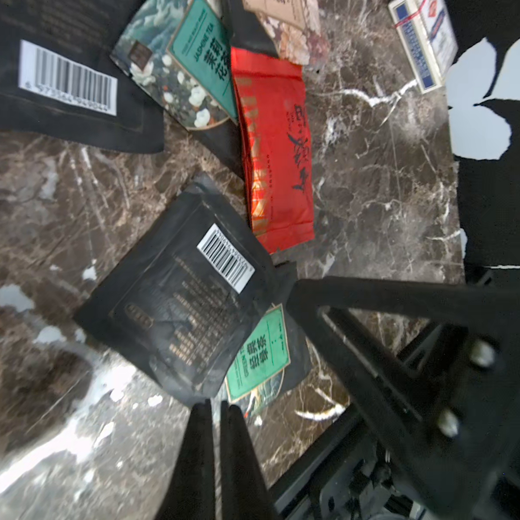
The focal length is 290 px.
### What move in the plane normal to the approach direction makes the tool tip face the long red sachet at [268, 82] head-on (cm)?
2.4 right; 9.4 up

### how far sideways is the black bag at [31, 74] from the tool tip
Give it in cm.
7.3 left

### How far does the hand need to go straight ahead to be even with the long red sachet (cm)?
12.2

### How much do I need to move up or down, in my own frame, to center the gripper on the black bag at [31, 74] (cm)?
9.4 up

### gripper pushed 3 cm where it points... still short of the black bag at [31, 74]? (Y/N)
Y.

